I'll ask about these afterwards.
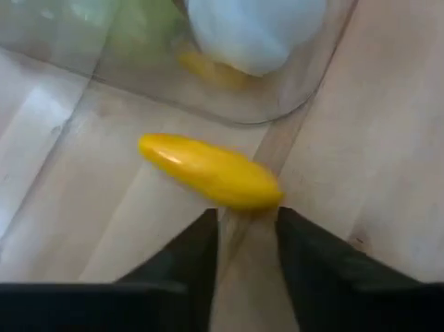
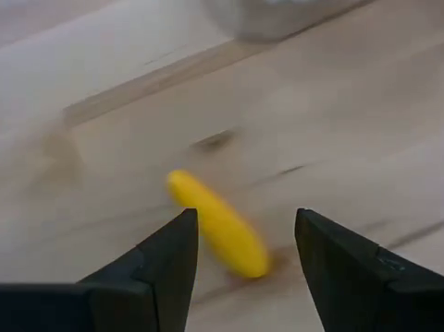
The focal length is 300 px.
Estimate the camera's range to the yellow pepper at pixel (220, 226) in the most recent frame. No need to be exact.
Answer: 14 cm.
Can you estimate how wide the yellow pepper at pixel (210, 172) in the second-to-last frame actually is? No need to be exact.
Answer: 2 cm.
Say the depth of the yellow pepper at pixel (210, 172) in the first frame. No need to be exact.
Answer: 11 cm.
